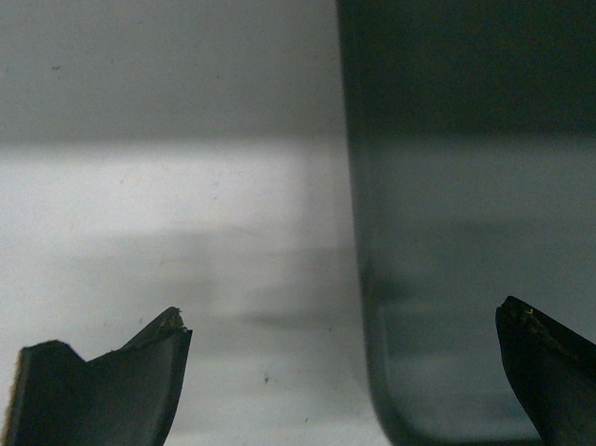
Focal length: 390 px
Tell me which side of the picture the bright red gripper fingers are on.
The gripper fingers are dark rather than bright red, with one at the bottom left and one at the bottom right.
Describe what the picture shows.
Two dark gripper fingers are at the bottom edge of a dim view of a pale, lightly speckled surface, with a darker grey area with a rounded corner on the right.
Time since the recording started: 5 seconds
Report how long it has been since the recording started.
It has been 5 seconds since the recording started.
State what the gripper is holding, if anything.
The gripper isn't holding anything.
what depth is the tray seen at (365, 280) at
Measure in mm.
140 mm from the camera.
